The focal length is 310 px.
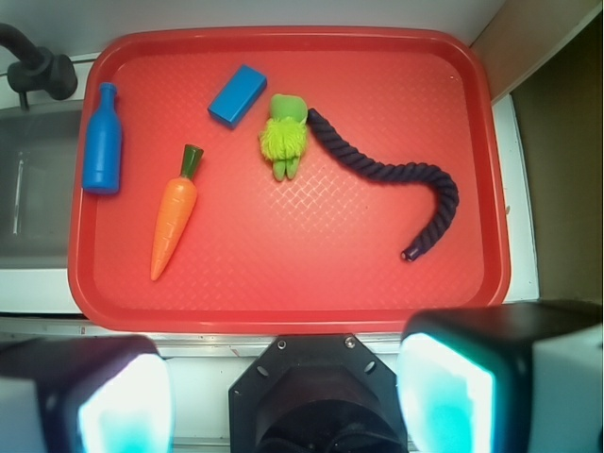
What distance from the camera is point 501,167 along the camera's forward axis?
324 millimetres

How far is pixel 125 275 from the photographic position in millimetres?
300

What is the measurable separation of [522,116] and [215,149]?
1.102 ft

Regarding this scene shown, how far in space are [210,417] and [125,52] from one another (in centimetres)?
38.5

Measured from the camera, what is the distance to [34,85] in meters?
0.294

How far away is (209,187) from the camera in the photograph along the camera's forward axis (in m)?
0.312

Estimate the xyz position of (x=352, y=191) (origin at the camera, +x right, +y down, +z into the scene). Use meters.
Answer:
(0.066, -0.040, 0.313)

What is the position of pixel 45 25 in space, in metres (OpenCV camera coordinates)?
(-0.255, -0.217, 0.293)

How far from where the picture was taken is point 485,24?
302 mm

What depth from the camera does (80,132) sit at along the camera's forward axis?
11.90 inches

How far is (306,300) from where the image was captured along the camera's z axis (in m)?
0.300

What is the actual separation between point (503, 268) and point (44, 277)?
461 mm

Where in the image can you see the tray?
(283, 308)

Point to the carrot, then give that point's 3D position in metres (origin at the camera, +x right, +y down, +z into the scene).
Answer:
(174, 215), at (-0.105, -0.014, 0.289)

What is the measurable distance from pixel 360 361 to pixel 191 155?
0.246 meters

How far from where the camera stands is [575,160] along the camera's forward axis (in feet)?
0.858
